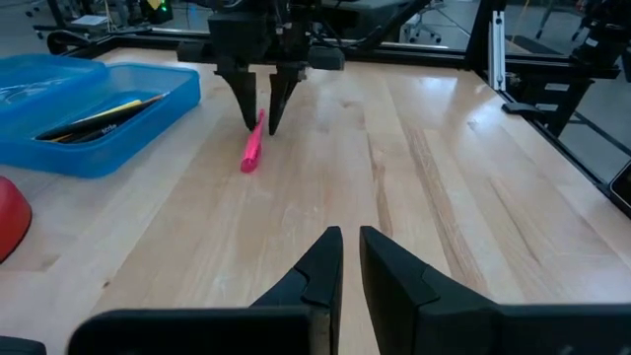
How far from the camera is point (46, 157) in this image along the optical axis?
28.4 centimetres

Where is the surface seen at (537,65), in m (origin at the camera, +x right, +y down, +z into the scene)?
(0.435, -0.228, 0.625)

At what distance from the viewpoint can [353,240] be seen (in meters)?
0.255

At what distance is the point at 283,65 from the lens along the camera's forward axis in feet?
1.088

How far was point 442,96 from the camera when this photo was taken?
1.697 ft

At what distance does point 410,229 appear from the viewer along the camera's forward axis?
268 mm

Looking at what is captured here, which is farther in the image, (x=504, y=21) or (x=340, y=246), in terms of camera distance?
(x=504, y=21)

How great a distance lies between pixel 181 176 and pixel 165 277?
0.121m

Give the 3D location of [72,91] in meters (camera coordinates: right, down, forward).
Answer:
(-0.300, -0.109, 0.386)

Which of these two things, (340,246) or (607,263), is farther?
(607,263)

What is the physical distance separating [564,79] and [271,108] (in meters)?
0.622

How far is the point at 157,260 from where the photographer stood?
0.228m

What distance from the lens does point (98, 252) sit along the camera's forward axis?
9.08 inches

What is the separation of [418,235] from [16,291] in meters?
0.284

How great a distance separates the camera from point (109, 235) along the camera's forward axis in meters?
0.245

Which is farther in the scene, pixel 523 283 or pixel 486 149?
pixel 486 149

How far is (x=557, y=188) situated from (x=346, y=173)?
0.714 feet
